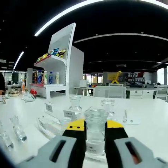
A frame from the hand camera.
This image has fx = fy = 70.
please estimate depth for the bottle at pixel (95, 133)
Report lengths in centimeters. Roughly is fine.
10 cm from the camera.
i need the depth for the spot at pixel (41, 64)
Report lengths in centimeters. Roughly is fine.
About 116 cm from the camera.
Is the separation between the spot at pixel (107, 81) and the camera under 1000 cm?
yep
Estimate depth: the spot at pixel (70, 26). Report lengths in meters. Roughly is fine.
About 1.09 m from the camera.
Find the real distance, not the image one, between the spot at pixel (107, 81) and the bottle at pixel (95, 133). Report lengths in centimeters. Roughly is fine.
It comes to 541 cm.
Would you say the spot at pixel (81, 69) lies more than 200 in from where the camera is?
nope
